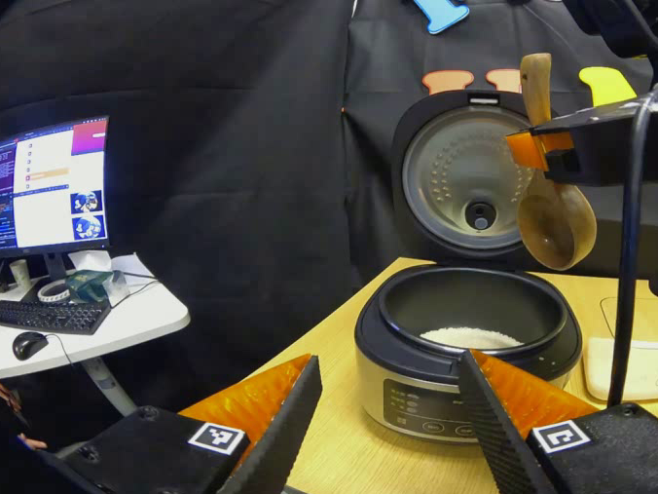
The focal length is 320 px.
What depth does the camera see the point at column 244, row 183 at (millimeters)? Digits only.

839

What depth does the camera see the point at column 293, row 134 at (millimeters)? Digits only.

859

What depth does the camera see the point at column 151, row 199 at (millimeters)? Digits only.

727

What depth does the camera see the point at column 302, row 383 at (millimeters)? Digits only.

119

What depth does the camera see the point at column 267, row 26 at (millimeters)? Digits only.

699

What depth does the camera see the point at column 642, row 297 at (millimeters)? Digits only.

418

